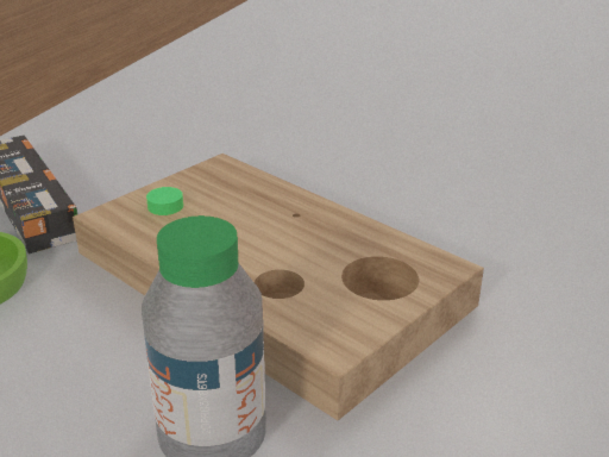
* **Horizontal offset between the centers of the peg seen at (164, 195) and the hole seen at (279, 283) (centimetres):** 10.5
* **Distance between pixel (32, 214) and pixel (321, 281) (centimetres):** 18.0
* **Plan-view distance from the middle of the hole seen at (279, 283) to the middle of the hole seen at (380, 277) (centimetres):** 5.2
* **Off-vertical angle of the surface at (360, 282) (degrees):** 0
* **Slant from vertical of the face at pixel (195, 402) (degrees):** 0
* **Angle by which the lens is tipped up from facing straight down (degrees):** 59
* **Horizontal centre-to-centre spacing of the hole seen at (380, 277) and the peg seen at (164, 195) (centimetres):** 14.1
